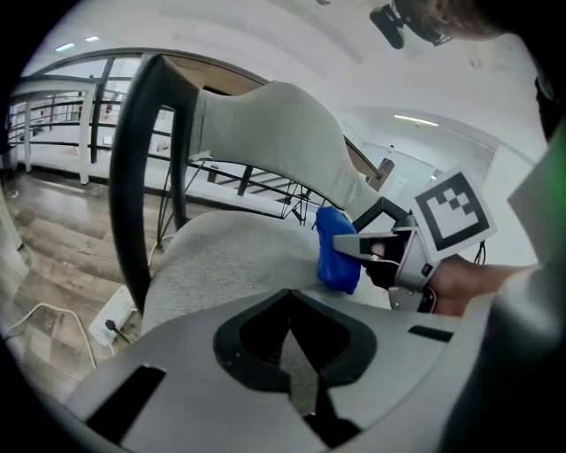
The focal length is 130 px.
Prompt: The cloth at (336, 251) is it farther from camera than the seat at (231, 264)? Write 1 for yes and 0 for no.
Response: 1

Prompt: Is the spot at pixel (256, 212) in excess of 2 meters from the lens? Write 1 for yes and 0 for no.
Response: 0

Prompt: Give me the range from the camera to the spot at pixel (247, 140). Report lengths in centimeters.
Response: 26.9 centimeters

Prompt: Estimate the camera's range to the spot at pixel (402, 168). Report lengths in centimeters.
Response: 272.0 centimeters

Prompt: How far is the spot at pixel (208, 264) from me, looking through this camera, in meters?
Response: 0.143 meters

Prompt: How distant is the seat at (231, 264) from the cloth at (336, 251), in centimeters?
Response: 15.1 centimeters

